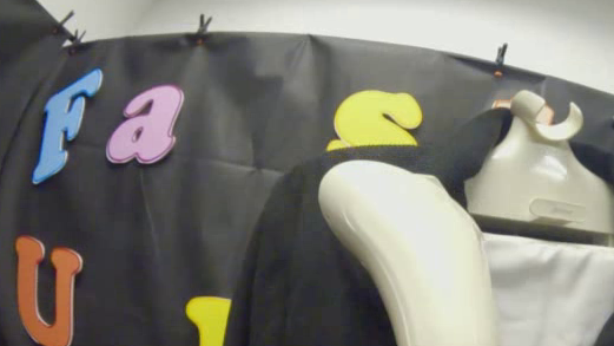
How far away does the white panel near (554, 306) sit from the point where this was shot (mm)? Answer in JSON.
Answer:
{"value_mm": 187}
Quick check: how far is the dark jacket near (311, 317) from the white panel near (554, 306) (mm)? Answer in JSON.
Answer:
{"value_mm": 156}
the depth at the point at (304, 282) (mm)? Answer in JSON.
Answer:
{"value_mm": 228}
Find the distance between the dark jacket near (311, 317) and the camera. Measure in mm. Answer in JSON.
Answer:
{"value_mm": 213}
